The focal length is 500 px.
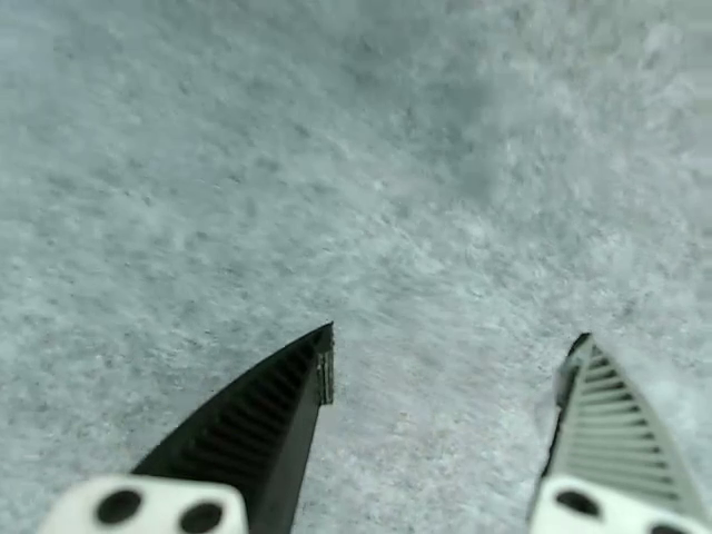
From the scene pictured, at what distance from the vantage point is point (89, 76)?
14.5cm

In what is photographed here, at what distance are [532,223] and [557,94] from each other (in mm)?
37

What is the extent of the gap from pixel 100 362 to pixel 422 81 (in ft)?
0.450

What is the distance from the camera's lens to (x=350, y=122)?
14.6 centimetres

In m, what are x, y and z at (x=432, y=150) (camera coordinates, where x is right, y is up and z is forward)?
(0.023, 0.034, 0.148)

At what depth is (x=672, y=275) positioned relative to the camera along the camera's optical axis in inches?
6.10

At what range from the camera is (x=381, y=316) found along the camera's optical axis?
162 mm

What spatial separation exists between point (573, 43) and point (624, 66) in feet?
0.052

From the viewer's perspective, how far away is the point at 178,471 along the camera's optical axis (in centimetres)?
8.1

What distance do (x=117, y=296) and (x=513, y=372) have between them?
0.131m

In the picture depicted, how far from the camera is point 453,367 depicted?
16.5 cm

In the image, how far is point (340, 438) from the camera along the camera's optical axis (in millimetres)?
174

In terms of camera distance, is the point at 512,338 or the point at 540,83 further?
the point at 512,338

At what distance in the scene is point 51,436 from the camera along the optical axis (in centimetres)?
17.8

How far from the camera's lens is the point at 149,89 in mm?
146

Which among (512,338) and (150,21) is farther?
(512,338)

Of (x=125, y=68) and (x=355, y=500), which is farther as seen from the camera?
(x=355, y=500)

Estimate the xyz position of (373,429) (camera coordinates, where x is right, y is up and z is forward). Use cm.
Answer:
(0.6, -5.6, 17.2)

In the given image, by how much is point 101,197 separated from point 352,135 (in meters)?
0.079

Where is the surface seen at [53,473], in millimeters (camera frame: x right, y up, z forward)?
(-109, -74, 182)

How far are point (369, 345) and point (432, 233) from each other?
42 mm
